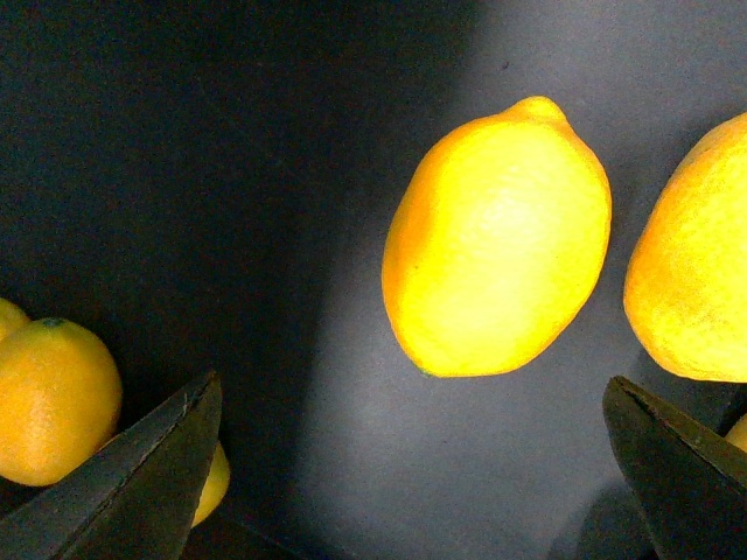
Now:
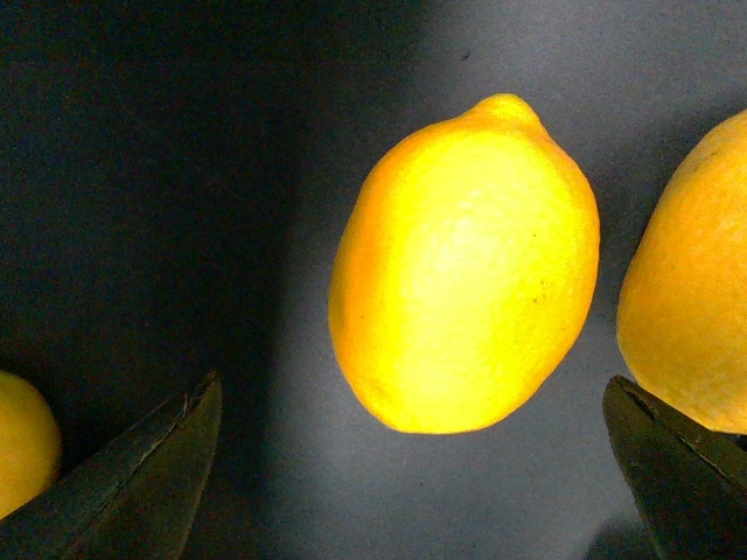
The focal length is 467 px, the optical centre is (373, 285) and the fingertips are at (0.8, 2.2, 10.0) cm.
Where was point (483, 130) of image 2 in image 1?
[520, 123]
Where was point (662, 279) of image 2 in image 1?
[661, 249]
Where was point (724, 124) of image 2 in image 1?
[718, 127]
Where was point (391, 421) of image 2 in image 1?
[426, 366]
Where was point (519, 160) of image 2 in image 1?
[548, 147]
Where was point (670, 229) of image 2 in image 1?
[669, 210]
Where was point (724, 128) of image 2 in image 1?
[718, 130]
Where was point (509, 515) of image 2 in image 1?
[522, 473]
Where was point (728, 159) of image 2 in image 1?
[717, 153]
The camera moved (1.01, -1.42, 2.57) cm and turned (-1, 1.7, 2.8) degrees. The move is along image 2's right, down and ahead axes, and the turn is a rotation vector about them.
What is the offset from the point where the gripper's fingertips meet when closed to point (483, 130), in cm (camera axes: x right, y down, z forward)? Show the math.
In image 1: (520, 123)
Lens distortion: small
With the camera's turn undone = (520, 123) rotated by (1, -1.7, -2.8) degrees = (498, 109)
Disparity in y = 109 - 130 = -21 px
Pixels from centre = 109 - 285 = -176 px
Depth = (focal length * move down - pixels from centre * move ahead) / disparity = (467 * (-1.42) - (-176) * 2.57) / (-21) = (-663.14 - (-452.32)) / (-21) = -210.82 / (-21) = 10.0 cm
Right of the camera = (x - centre x) * depth / focal length = (483 - 373) * 10.0 / 467 = 2.4 cm
Down from the camera = (y - centre y) * depth / focal length = (130 - 285) * 10.0 / 467 = -3.3 cm
Offset = (right, down, depth) - fingertips = (2.4, -3.3, 10.0) - (0.8, 2.2, 10.0) = (1.6, -5.5, 0.0) cm
Between the fingers? no
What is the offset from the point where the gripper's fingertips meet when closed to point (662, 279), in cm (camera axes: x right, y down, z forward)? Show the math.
In image 1: (661, 249)
Lens distortion: small
With the camera's turn undone = (661, 249) rotated by (1, -1.7, -2.8) degrees = (640, 228)
Disparity in y = 228 - 279 = -51 px
Pixels from centre = 228 - 285 = -57 px
Depth = (focal length * move down - pixels from centre * move ahead) / disparity = (467 * (-1.42) - (-57) * 2.57) / (-51) = (-663.14 - (-146.49)) / (-51) = -516.65 / (-51) = 10.1 cm
Right of the camera = (x - centre x) * depth / focal length = (662 - 373) * 10.1 / 467 = 6.3 cm
Down from the camera = (y - centre y) * depth / focal length = (279 - 285) * 10.1 / 467 = -0.1 cm
Offset = (right, down, depth) - fingertips = (6.3, -0.1, 10.1) - (0.8, 2.2, 10.0) = (5.5, -2.3, 0.1) cm
Between the fingers? no
